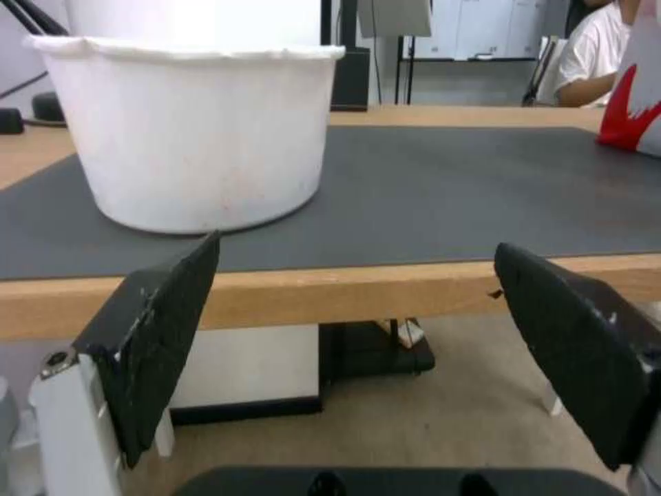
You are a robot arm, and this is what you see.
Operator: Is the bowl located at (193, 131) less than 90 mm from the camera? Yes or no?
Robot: no
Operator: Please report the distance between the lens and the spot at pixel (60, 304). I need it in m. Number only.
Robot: 0.198
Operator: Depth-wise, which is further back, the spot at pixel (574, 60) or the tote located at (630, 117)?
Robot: spot at pixel (574, 60)
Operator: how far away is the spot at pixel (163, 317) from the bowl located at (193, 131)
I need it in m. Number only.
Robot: 0.139
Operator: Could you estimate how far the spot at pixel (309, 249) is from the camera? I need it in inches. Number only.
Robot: 9.4
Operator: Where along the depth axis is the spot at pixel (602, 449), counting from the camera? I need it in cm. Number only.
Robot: 7.9
